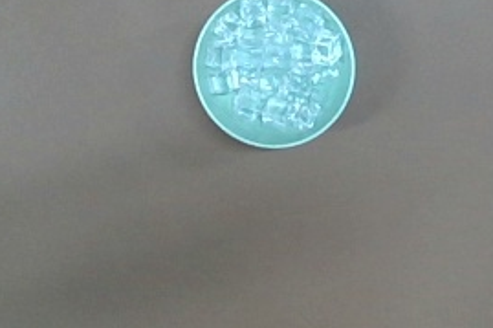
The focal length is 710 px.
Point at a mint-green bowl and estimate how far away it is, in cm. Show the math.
Location: (259, 134)
Edges: (193, 67), (354, 67)
Size in the image = 354 − 193 = 161 px
True size ≈ 13.5 cm
Depth = focal length × true size / size in the image = 710 × 13.5 / 161 = 59.5 cm
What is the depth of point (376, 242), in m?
0.660
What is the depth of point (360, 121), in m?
0.645
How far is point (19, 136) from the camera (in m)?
0.654
